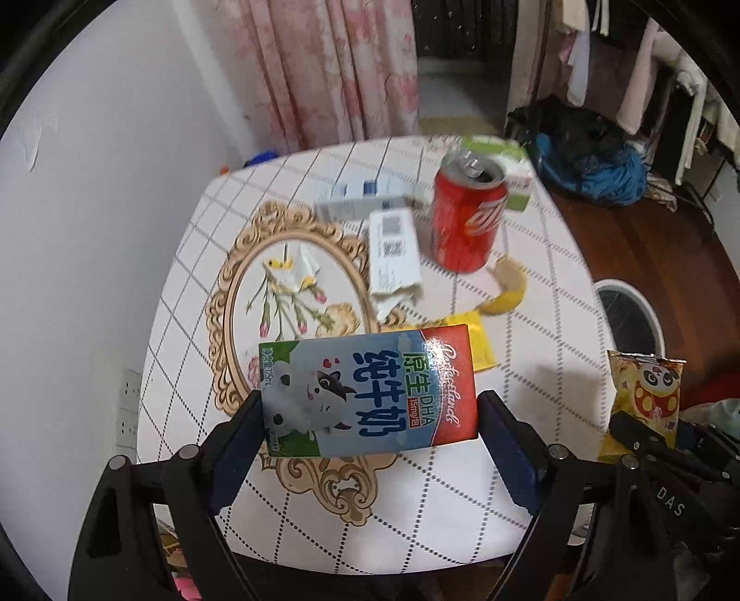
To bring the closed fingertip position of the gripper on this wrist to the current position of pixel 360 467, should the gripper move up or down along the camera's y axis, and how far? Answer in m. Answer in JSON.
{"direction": "down", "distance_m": 0.094}

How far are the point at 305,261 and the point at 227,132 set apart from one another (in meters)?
1.108

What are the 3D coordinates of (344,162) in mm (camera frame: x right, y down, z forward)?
(-43, -235, 394)

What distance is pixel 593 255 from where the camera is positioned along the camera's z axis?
0.756 metres

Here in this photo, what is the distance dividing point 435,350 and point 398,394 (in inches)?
0.90

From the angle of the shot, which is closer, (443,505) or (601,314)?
(443,505)

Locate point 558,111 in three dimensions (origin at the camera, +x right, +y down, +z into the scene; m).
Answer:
(0.725, -0.791, 0.708)

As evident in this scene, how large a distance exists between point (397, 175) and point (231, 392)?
343mm

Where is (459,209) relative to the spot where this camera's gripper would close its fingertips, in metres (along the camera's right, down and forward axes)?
(0.069, -0.117, 0.074)

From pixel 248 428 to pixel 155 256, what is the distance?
0.750m

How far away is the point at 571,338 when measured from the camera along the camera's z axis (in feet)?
0.768

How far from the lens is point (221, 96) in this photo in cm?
77.5

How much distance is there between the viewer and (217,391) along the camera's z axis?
10.11 inches

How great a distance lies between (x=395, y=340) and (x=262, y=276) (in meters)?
0.251

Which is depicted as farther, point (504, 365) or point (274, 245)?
point (274, 245)

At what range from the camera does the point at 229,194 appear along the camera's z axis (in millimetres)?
407

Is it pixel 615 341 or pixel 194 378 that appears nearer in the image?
pixel 194 378

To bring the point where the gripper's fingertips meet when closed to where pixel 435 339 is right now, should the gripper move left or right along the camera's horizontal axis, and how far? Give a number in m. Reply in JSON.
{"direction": "right", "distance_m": 0.026}

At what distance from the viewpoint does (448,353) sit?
11.0cm

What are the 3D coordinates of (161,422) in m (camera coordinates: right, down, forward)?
(-0.247, 0.127, 0.246)

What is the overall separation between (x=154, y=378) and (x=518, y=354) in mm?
414

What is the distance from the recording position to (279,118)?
752mm

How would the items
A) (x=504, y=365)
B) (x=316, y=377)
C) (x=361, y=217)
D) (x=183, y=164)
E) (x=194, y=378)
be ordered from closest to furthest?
(x=316, y=377) → (x=504, y=365) → (x=194, y=378) → (x=361, y=217) → (x=183, y=164)

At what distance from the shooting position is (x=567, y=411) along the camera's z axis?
0.674 ft

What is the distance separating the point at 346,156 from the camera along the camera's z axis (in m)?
0.401

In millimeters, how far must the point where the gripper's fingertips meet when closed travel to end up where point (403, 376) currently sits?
28

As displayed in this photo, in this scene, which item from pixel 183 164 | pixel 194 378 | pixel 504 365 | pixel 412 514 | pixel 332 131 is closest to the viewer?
pixel 412 514
